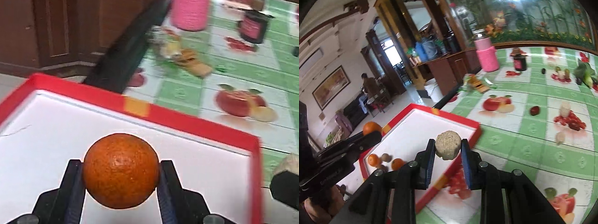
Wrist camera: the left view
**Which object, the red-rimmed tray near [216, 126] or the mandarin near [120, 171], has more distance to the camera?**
The red-rimmed tray, I'd say.

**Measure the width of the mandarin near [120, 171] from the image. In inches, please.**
1.2in

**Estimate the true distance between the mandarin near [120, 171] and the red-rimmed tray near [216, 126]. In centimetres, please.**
approx 19.8cm

